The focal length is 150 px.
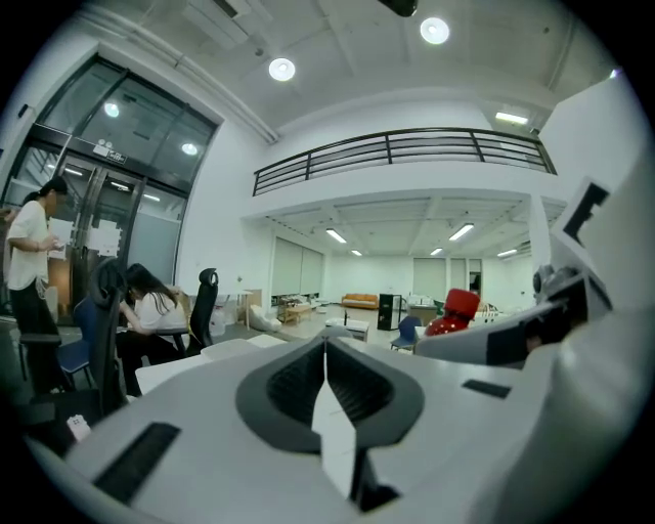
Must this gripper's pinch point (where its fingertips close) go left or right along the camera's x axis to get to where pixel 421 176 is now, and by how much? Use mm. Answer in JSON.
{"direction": "right", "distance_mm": 1240}

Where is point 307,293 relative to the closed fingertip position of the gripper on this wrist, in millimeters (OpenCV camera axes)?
(-728, 1115, 5772)

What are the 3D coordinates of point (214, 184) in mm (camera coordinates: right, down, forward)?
(-2201, -1550, 2462)

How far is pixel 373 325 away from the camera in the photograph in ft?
13.795

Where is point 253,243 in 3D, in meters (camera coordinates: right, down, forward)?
(-1.725, -0.477, 3.445)

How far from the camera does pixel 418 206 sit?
254.0cm

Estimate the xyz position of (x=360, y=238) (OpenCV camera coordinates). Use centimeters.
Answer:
(115.9, -81.1, 505.6)

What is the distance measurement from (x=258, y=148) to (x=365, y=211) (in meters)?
3.186

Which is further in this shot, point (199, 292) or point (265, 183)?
point (265, 183)

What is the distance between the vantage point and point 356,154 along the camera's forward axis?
89.50 inches

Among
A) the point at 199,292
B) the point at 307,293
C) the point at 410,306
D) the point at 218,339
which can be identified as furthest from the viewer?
the point at 307,293

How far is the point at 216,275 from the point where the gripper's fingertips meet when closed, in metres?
1.560

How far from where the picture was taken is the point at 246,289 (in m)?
3.254

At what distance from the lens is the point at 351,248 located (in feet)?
19.837

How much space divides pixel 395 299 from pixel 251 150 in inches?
217.70

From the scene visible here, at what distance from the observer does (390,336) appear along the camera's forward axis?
3.391 metres

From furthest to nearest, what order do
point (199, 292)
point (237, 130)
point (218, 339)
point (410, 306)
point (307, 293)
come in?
point (307, 293), point (410, 306), point (237, 130), point (218, 339), point (199, 292)

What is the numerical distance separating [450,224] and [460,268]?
13.902ft

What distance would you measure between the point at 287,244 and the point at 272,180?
206.7 centimetres

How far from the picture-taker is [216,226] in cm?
261.3

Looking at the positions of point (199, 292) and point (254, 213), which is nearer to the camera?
point (199, 292)

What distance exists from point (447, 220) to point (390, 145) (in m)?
2.006

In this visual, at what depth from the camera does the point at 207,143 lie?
235.6cm

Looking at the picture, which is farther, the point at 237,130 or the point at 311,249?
the point at 311,249

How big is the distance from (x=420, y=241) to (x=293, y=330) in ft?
14.559

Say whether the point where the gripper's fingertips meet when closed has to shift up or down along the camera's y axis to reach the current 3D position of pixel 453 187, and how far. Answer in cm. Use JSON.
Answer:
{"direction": "up", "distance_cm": 100.7}

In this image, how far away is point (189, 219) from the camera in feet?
7.051
